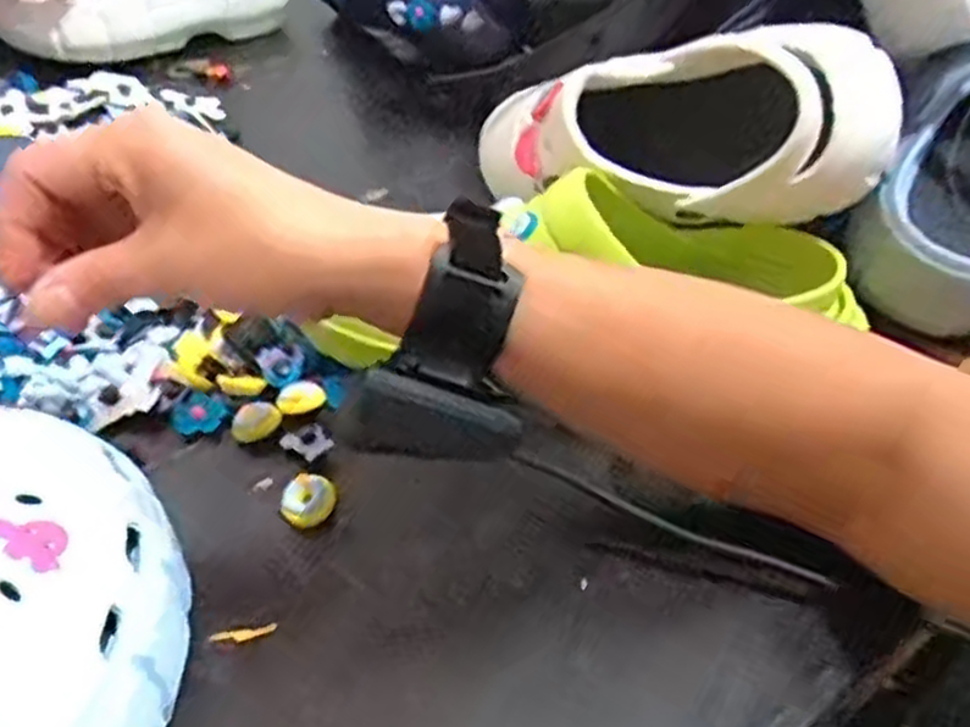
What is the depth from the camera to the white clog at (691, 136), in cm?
47.9
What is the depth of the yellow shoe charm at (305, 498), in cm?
39.8
